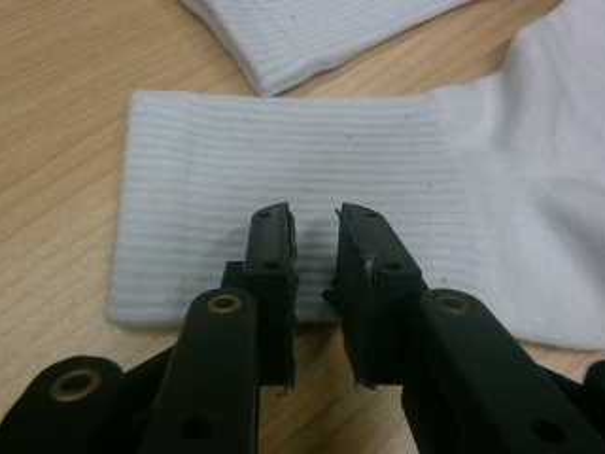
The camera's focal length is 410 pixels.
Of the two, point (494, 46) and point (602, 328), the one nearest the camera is point (602, 328).
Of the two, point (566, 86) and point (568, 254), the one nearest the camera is point (568, 254).
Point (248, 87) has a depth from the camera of fourteen centimetres.
